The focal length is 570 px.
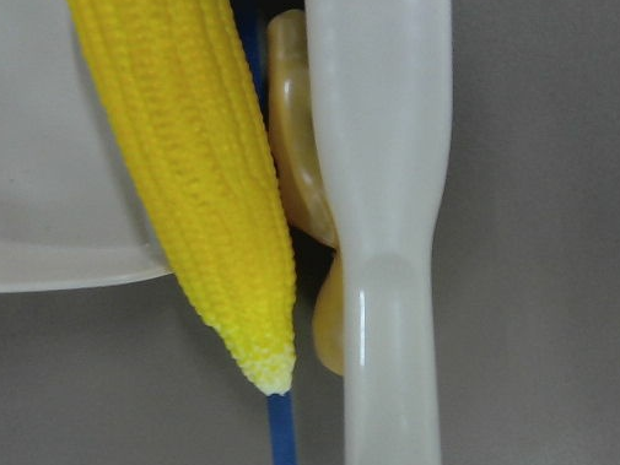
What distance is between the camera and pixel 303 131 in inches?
7.49

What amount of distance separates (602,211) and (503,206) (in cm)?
3.8

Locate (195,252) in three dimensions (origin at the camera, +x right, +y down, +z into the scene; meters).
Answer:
(-0.037, 0.006, 0.186)

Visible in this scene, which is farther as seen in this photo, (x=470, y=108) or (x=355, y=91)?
(x=470, y=108)

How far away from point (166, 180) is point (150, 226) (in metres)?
0.052

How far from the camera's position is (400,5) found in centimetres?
13.8

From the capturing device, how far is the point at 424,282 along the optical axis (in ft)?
0.448

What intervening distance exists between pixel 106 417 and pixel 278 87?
15.5cm

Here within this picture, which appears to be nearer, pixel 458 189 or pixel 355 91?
pixel 355 91

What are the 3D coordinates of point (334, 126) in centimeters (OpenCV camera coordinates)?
(0.6, -2.6, 14.0)

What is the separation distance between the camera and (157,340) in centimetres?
23.7

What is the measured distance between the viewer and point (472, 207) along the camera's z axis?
0.220 m

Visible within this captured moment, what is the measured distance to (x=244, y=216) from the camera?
18.5cm

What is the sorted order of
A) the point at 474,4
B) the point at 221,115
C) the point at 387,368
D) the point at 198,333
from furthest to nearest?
the point at 198,333 → the point at 474,4 → the point at 221,115 → the point at 387,368

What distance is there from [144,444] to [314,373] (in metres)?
0.079

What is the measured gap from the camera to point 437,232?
0.729ft

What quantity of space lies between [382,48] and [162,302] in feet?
0.476

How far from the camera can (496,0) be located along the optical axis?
0.701 feet

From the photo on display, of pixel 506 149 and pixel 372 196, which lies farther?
pixel 506 149

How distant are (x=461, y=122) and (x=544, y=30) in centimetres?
4.6

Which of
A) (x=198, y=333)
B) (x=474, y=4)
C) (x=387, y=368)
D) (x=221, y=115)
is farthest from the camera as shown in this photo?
(x=198, y=333)

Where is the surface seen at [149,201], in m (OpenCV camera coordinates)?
(-0.052, -0.010, 0.187)

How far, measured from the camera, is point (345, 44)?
139 millimetres
